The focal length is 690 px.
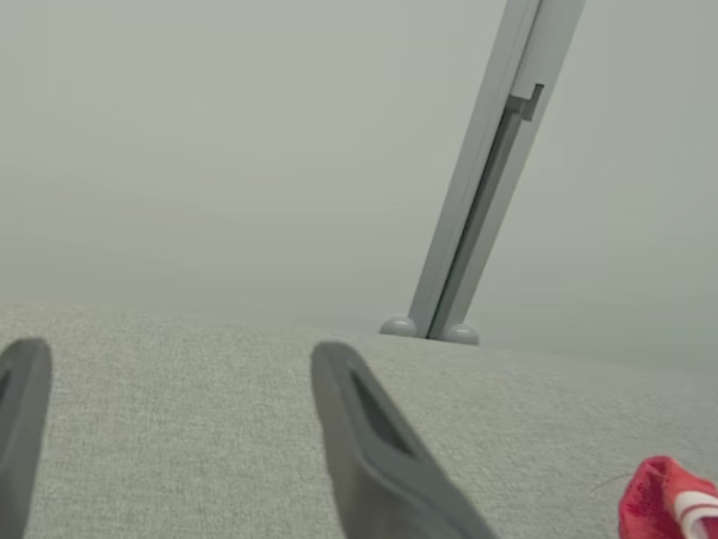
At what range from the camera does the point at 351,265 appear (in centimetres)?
74.8

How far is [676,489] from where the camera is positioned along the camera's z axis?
0.818 ft

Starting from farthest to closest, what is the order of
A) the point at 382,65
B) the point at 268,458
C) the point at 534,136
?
the point at 534,136 → the point at 382,65 → the point at 268,458

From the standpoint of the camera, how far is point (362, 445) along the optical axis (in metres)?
0.084

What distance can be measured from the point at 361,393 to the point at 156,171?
2.022 ft

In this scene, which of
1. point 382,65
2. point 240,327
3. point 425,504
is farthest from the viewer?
point 382,65

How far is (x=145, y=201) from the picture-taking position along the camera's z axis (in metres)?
0.675

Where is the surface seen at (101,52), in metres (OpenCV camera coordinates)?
(-0.235, -0.202, 0.610)

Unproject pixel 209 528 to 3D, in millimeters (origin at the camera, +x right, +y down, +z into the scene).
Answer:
(-57, 101, 255)

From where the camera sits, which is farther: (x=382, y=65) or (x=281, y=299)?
(x=281, y=299)

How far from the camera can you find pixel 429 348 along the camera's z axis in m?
0.463

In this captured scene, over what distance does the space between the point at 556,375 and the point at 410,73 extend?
333 millimetres

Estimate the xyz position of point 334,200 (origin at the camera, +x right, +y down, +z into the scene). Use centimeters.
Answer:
(-2.7, -7.0, 71.3)

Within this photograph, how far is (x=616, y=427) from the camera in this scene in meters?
0.409

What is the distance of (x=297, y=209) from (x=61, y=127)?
25.0 centimetres

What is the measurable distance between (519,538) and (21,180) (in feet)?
1.858

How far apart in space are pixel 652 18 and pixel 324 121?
11.99 inches

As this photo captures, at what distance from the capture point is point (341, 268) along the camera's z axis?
748 mm

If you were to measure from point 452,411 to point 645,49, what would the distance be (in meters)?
0.474

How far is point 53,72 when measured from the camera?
1.994ft

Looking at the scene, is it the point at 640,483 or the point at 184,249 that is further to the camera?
the point at 184,249

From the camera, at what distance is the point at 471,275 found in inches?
30.73

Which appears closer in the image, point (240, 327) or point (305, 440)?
point (305, 440)
